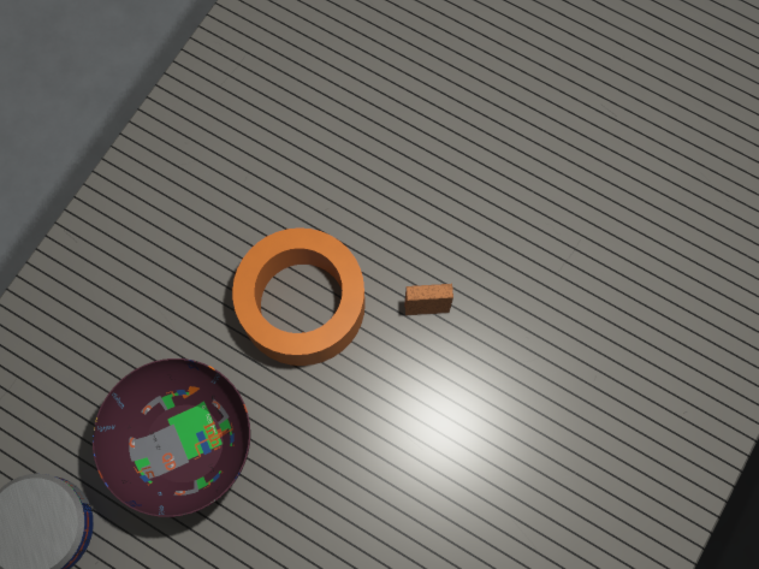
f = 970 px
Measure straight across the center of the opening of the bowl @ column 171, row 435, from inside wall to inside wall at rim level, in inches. 5.0in
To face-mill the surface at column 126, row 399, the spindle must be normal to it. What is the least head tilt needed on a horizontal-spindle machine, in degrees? 27°
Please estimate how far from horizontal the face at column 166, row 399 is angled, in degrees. 47°
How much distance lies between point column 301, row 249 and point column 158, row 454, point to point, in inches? 8.5in
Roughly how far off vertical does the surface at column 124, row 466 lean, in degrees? 35°
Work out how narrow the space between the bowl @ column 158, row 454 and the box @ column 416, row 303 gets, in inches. 6.3in
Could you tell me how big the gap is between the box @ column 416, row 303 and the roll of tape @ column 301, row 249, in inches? 1.4in
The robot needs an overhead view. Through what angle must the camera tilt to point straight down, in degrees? 16°
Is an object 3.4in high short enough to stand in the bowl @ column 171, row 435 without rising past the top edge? no
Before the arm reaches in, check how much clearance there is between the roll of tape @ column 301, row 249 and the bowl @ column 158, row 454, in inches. 1.6in
